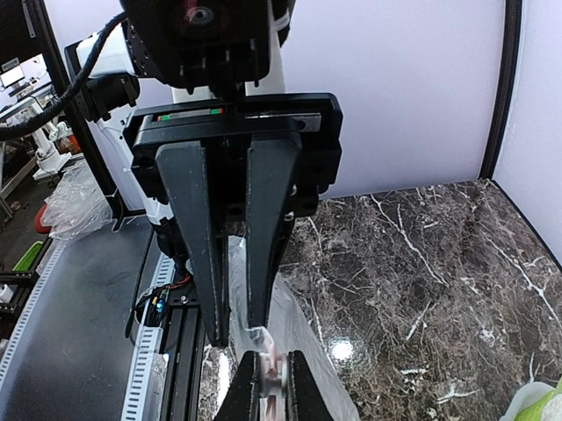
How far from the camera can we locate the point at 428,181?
713 millimetres

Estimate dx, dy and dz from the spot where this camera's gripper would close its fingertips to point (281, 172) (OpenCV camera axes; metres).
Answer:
(0.003, -0.066, 0.018)

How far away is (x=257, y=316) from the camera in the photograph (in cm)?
10.2

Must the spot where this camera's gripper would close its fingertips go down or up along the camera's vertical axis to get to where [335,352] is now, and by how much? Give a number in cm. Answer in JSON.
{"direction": "down", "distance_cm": 16.0}

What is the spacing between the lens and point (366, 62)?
1.742ft

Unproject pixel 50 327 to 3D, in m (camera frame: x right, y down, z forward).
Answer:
(-0.476, 0.250, 0.489)

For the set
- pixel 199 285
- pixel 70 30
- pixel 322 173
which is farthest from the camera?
pixel 70 30

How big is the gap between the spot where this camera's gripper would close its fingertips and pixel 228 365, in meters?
0.38

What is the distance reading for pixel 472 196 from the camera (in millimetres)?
614

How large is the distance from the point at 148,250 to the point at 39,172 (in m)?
0.86

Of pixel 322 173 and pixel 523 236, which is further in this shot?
pixel 523 236

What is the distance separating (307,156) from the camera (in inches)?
5.70

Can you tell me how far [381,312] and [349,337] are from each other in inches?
2.69

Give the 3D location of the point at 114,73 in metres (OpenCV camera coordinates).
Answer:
(-0.184, -0.161, 0.292)

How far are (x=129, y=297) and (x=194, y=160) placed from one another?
0.53 m

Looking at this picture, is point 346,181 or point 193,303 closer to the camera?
point 193,303

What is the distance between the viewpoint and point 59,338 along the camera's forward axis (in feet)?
1.53

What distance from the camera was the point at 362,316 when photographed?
1.471ft

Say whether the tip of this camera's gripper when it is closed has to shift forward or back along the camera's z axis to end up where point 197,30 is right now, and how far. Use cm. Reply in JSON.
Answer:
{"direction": "back", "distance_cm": 2.2}

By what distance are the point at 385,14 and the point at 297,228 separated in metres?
0.47

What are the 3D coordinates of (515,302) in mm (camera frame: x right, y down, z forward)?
(427, 161, 394)

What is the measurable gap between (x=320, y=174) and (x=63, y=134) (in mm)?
1203

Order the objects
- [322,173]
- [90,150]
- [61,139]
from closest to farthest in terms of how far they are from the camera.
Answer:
[322,173], [90,150], [61,139]

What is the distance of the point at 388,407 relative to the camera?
0.33 m

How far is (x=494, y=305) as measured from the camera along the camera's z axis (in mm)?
401

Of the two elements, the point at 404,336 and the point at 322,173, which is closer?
the point at 322,173

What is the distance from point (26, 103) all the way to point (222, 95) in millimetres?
910
